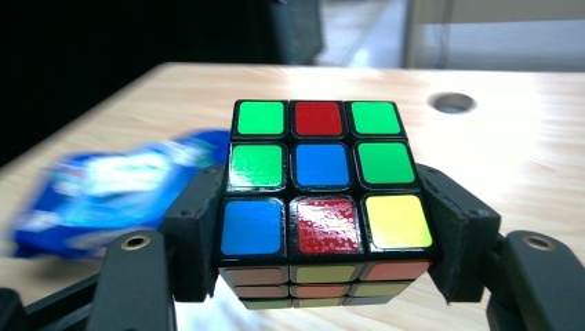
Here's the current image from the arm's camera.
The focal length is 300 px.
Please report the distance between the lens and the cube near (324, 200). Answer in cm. 8.4 cm
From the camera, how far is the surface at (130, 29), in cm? 104.8 cm
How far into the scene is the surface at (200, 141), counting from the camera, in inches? 12.7 in
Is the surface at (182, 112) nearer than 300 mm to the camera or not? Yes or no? no
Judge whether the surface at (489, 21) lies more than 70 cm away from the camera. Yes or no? yes
